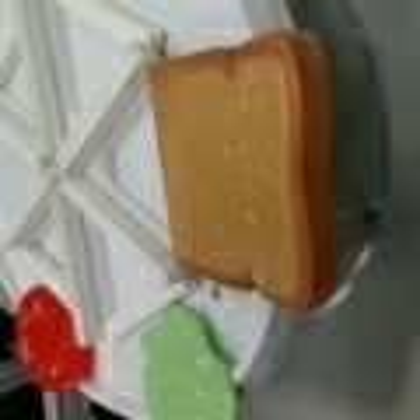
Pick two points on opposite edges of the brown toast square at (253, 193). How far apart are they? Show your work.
Actual span ~ 7.6 cm
Endpoints: (235, 47), (265, 291)
Span in pixels = sqrt((265 - 235)**2 + (291 - 47)**2) = 246 px
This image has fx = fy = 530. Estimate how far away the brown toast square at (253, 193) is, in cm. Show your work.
Depth = focal length * actual span / span in pixels = 530 * 7.6 / 246 = 16.4 cm
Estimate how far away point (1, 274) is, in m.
0.36
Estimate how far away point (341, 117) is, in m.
0.26
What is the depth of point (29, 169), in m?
0.30
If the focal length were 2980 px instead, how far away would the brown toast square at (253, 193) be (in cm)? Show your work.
Depth = focal length * actual span / span in pixels = 2980 * 7.6 / 246 = 92.1 cm
